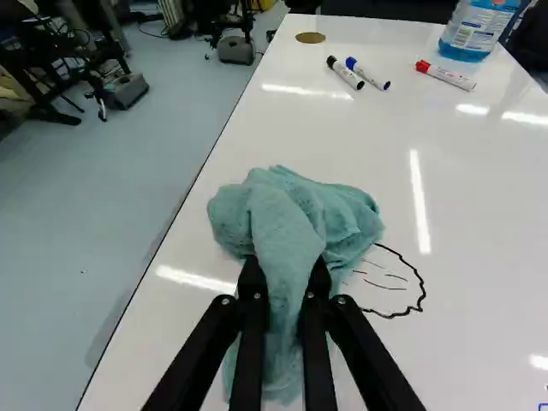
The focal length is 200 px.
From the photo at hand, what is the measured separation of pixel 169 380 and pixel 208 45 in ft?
10.589

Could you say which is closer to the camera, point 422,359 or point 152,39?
point 422,359

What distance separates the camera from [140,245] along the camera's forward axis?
1.049 m

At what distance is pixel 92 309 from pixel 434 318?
1.255m

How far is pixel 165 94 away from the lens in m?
1.831

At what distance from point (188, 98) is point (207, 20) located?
4.997 ft

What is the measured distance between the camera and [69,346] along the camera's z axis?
0.809 metres

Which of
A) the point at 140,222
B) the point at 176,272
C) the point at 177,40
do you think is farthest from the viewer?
the point at 177,40

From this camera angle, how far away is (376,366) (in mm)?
88

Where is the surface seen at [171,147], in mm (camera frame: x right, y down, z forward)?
(-783, -464, 1445)

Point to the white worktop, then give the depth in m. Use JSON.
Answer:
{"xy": [484, 248], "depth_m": 0.215}

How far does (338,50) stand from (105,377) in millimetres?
671

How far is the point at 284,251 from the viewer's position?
135mm

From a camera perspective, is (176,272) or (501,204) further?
(501,204)

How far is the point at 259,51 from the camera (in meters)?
2.205

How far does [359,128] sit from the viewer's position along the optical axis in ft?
1.065

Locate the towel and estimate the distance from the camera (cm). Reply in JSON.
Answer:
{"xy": [295, 218], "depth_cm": 14.8}

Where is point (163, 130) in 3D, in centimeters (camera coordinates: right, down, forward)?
(-90.7, -62.9, 155.1)

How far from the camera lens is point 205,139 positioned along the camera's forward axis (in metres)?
1.484
